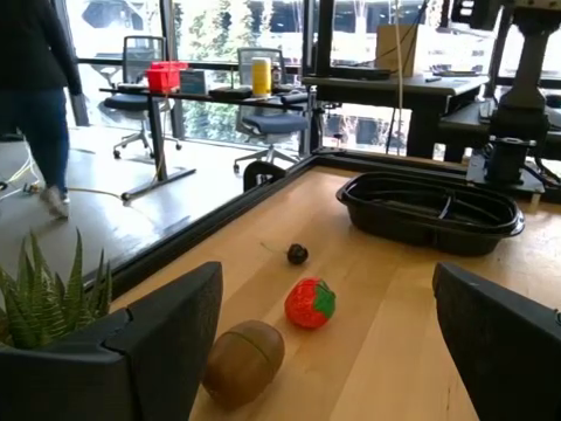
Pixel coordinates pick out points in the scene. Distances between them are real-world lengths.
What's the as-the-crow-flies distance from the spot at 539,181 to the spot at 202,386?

I'd say 653 millimetres.

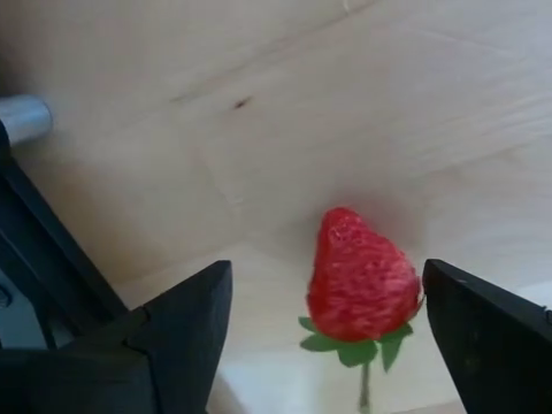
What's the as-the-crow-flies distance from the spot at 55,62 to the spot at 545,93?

I'd say 124 millimetres.

